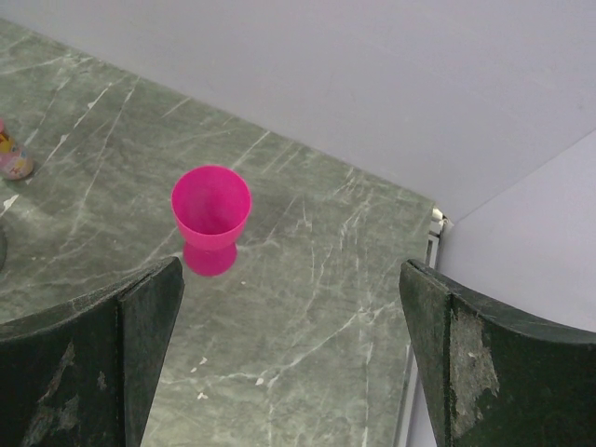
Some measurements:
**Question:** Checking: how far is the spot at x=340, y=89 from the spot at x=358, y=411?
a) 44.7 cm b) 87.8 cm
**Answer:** a) 44.7 cm

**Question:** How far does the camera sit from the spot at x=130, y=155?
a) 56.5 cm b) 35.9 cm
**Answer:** a) 56.5 cm

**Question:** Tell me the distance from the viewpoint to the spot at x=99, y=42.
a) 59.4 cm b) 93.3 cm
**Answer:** a) 59.4 cm

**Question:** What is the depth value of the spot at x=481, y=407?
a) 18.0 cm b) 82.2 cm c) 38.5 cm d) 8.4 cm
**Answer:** d) 8.4 cm

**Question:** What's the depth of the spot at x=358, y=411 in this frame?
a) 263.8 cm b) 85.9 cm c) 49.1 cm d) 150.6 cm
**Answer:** c) 49.1 cm

